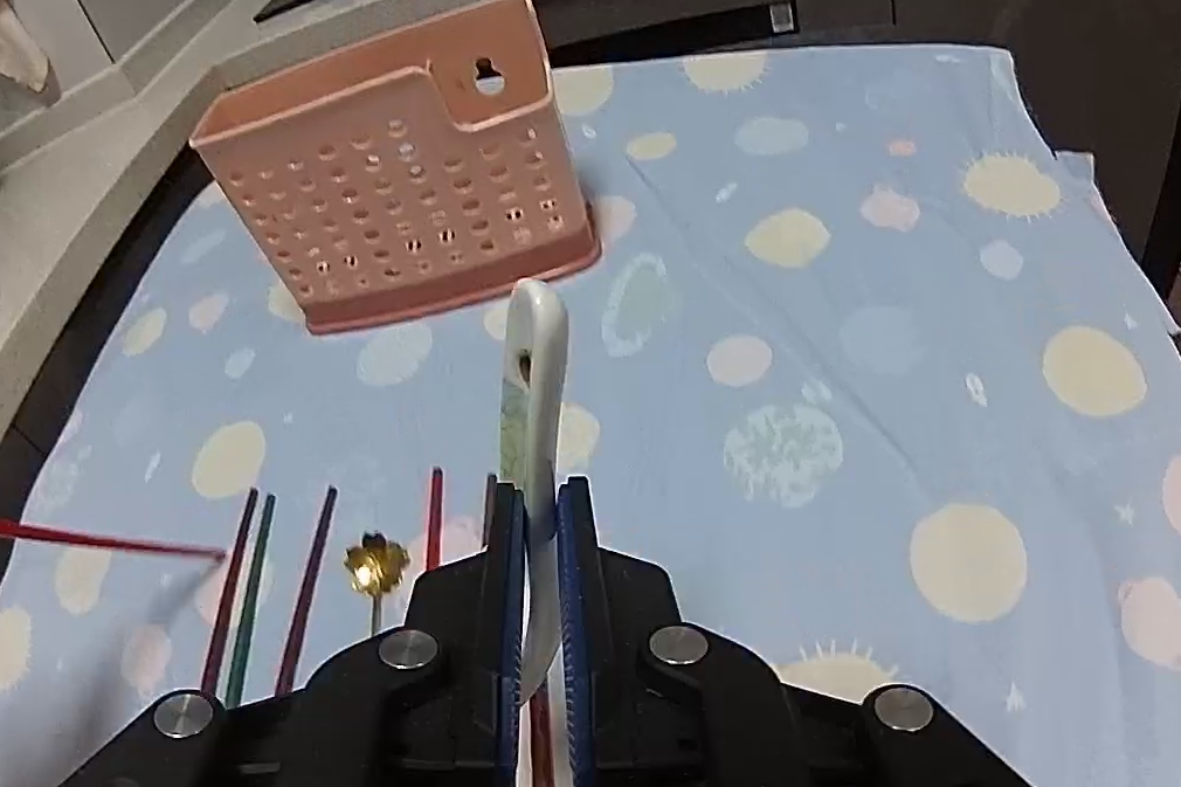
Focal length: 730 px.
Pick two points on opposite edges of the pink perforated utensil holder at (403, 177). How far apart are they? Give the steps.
Actual size ≈ 15.9 cm
Opposite edges: (352, 44), (434, 313)
Size in the image = √((434 - 352)² + (313 - 44)²) = 281 px
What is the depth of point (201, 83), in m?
0.745
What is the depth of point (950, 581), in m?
0.225
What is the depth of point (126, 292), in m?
0.592
